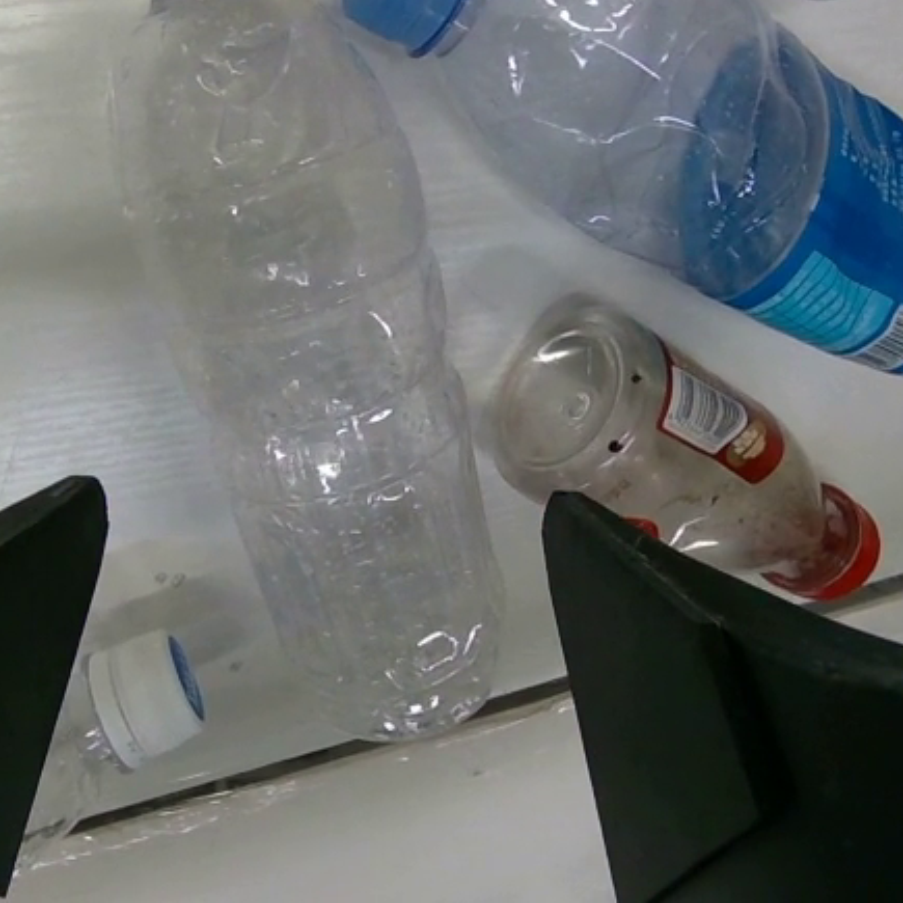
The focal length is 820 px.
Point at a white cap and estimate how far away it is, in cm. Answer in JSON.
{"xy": [142, 683], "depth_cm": 20.6}
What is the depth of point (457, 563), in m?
0.20
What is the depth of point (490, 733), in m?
0.30
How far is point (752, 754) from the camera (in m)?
0.07
